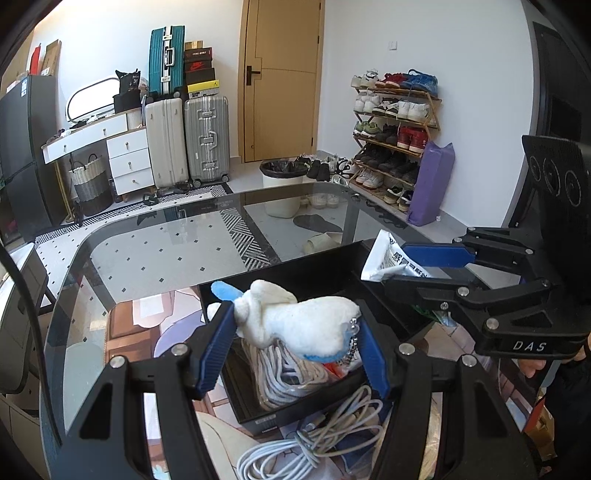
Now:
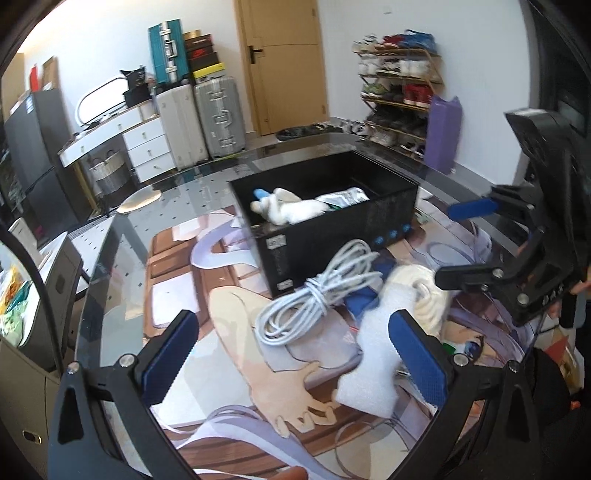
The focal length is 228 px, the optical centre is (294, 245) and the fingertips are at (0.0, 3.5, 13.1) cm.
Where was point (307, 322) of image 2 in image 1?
[295, 476]
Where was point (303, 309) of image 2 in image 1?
[291, 464]
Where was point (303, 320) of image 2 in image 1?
[291, 472]
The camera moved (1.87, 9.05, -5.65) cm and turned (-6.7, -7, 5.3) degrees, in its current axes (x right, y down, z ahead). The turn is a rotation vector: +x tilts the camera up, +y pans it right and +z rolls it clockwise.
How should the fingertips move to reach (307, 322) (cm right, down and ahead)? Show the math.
Same point in image 1: (295, 476)
Lens distortion: too large to triangulate
Estimated depth ≈ 16.9 cm
Right of the camera ≈ 1.0 cm
Down from the camera ≈ 6.0 cm
Offset = (right, down, depth) - fingertips = (1.0, 6.0, 16.9) - (0.0, 3.5, 13.1) = (1.0, 2.5, 3.8) cm
Would the fingertips close on that exact spot? no
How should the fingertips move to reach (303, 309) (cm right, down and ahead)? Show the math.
Same point in image 1: (291, 464)
Lens distortion: too large to triangulate
Estimated depth ≈ 17.7 cm
Right of the camera ≈ 0.7 cm
Down from the camera ≈ 5.2 cm
Offset = (right, down, depth) - fingertips = (0.7, 5.2, 17.7) - (0.0, 3.5, 13.1) = (0.7, 1.7, 4.6) cm
Would the fingertips close on that exact spot? no
